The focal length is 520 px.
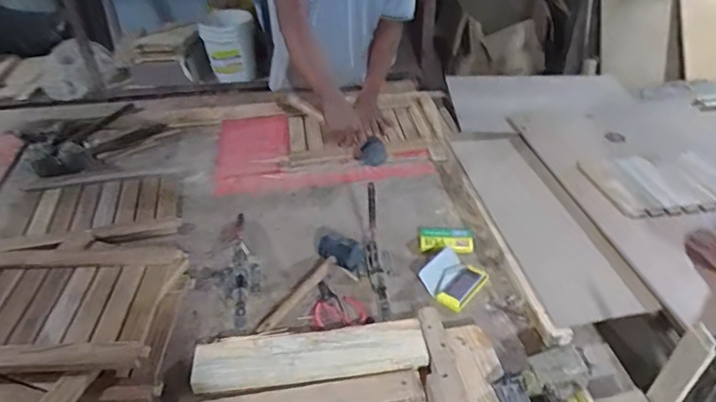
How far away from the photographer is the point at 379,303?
106.6cm

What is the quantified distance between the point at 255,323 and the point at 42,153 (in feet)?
2.676

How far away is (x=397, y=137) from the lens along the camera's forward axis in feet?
4.880

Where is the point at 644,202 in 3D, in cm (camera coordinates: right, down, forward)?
(66.6, 0.4, 121.4)

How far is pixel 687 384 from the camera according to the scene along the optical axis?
0.767 metres

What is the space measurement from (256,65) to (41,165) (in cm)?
128.5

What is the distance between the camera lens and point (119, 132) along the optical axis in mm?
1486

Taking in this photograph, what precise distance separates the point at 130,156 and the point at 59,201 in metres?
0.238

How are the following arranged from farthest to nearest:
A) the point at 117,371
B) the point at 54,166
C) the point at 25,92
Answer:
the point at 25,92
the point at 54,166
the point at 117,371

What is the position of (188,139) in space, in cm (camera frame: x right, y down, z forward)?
(-49.7, -17.9, 153.0)

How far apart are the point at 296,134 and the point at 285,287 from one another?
590 millimetres

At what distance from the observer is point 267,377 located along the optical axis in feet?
3.018

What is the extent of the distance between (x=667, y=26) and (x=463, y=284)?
6.743 feet

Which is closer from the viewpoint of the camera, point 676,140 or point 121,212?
point 121,212

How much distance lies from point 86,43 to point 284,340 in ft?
6.884

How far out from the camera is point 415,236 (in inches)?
48.81

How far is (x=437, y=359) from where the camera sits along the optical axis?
92.7 centimetres

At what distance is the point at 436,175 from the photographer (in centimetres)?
140.5

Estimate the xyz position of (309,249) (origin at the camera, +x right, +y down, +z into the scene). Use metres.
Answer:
(-0.114, 0.114, 1.226)

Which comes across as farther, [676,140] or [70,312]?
[676,140]

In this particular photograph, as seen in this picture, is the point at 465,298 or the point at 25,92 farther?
the point at 25,92

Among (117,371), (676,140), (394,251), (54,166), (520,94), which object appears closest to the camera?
(117,371)

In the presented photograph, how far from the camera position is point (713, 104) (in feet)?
5.147
